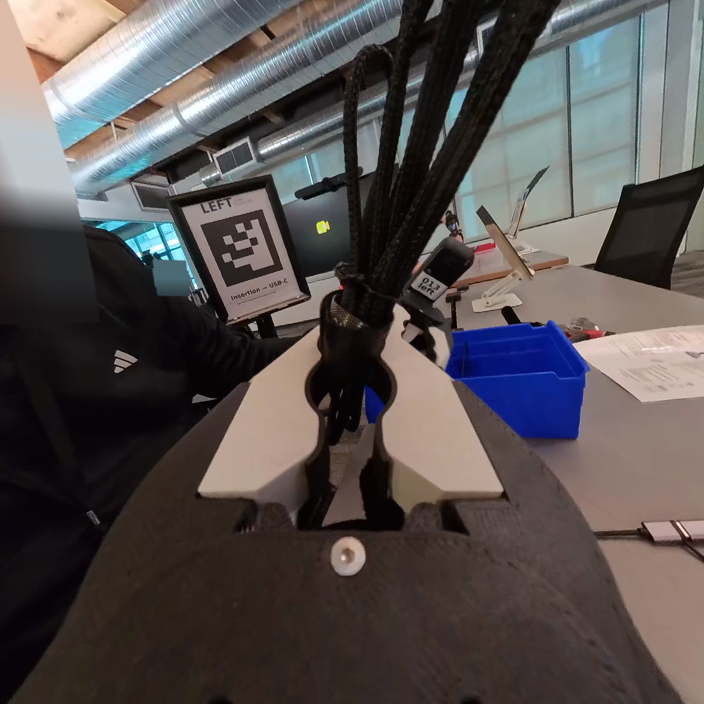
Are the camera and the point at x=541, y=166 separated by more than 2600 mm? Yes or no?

Yes

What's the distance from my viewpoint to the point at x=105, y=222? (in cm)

I'd say 452.5 cm.

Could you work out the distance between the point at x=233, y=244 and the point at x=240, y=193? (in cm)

Somewhere around 12.0 cm.

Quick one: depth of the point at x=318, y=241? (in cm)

Roughly 386.6 cm.

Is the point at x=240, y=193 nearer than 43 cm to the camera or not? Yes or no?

No

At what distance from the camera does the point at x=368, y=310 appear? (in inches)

3.5 in from the camera.

